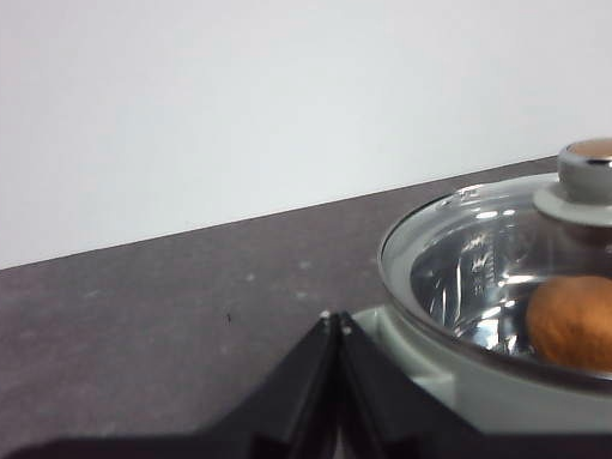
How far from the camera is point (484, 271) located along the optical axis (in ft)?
1.23

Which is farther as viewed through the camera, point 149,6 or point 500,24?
point 500,24

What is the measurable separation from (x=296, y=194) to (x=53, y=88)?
352 mm

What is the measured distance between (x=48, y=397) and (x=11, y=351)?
0.11 metres

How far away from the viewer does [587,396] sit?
0.647ft

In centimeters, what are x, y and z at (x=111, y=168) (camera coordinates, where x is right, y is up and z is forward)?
(-26.6, 8.4, 76.5)

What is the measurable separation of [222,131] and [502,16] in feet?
1.44

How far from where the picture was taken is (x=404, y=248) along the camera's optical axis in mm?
338

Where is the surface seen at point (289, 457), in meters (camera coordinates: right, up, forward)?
(-0.002, -0.031, 0.075)

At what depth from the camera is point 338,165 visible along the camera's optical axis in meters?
0.82

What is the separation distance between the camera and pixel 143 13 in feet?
2.29

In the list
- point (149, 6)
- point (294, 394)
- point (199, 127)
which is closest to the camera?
point (294, 394)

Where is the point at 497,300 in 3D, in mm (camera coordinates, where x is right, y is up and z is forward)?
(133, -49, 372)

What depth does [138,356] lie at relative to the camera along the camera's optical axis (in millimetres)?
517

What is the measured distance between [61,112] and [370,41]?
42.5 centimetres

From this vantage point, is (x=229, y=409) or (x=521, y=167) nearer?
(x=229, y=409)

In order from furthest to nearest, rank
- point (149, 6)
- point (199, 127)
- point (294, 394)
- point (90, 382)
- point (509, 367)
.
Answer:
point (199, 127), point (149, 6), point (90, 382), point (509, 367), point (294, 394)

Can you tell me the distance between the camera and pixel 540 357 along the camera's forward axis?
0.32m

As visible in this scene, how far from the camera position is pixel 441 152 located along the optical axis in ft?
2.77

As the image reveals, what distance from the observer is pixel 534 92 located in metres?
0.83

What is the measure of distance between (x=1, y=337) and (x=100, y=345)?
128 mm

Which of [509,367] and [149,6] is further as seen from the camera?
[149,6]

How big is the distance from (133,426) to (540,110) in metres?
0.74
